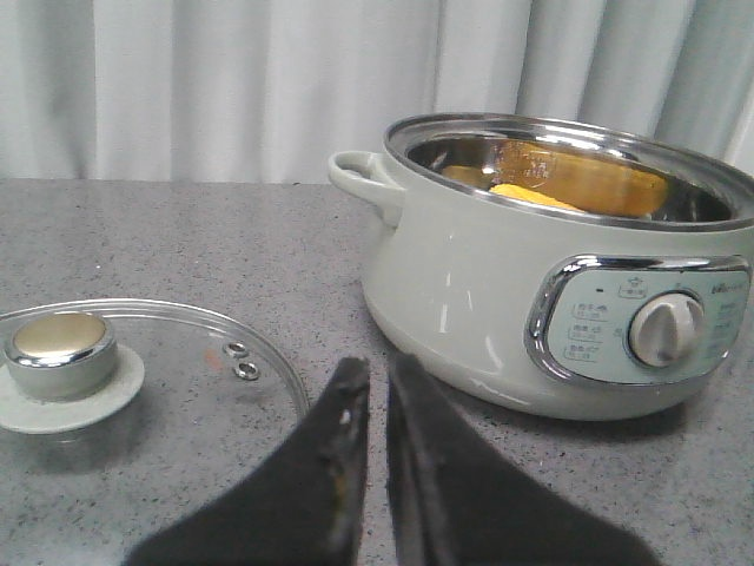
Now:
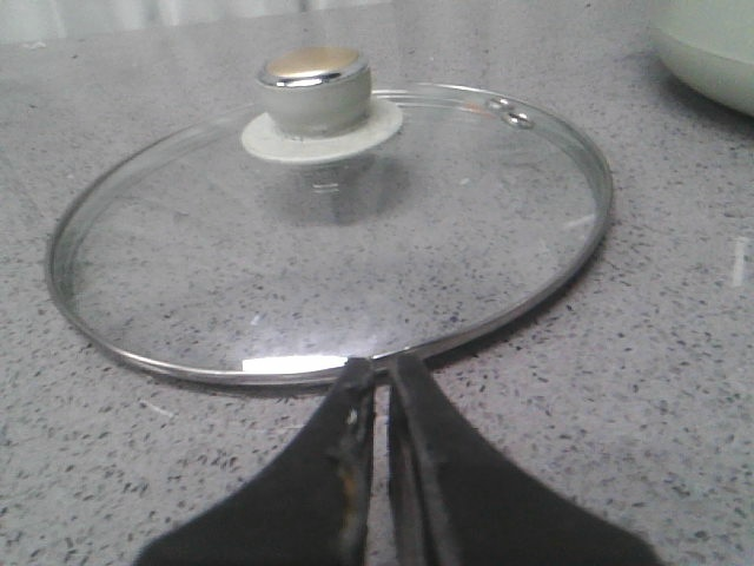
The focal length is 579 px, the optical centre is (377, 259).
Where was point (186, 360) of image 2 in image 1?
out of view
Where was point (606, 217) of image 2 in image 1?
hidden
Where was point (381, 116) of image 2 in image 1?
[124, 374]
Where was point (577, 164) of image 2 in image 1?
[294, 403]
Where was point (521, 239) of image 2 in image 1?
hidden
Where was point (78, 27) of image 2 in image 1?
out of view
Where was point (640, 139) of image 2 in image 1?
hidden
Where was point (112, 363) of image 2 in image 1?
out of view
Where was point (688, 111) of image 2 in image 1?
[384, 349]
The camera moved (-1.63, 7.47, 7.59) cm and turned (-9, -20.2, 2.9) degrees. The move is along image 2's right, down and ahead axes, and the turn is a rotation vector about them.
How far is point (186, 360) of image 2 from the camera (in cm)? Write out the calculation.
Same point in image 1: out of view, so can't triangulate
Depth by eye ≈ 19.6 cm
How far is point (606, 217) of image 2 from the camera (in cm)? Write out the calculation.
Same point in image 1: hidden, so can't triangulate
Depth by eye ≈ 22.9 cm
